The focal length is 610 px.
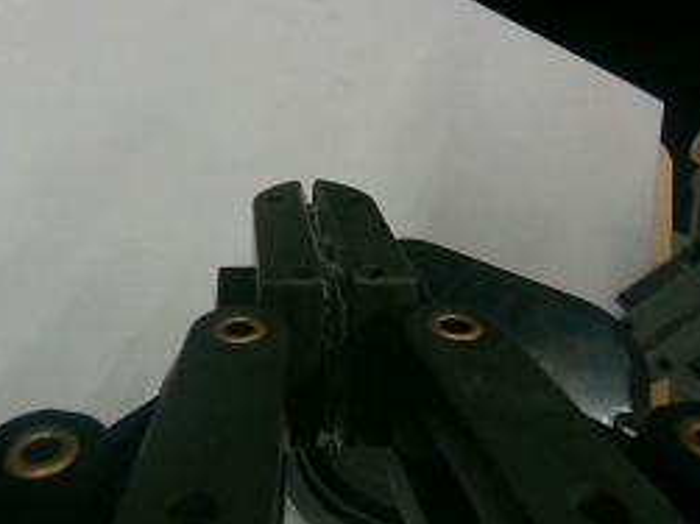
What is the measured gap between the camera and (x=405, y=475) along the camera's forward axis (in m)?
0.080

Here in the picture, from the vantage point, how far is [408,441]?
82 mm

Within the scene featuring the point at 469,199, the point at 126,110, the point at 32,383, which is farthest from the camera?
the point at 469,199

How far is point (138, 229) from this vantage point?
23.5 centimetres

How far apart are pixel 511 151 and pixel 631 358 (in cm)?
24.8

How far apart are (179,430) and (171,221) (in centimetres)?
19.7

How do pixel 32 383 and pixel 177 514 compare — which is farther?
pixel 32 383

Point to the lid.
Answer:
(525, 319)

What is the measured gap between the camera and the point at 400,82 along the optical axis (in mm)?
356

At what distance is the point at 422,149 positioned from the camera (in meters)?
0.333

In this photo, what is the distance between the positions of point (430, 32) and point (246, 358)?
368 millimetres

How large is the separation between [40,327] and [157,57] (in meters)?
0.158

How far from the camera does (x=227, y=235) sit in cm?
25.2

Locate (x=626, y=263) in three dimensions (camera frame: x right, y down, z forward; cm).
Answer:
(14.5, 0.0, 34.6)

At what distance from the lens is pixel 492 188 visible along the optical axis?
0.337m

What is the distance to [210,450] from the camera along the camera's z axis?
0.186 feet

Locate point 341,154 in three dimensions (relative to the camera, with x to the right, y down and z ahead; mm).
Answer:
(-5, -54, 306)

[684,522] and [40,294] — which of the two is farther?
[40,294]
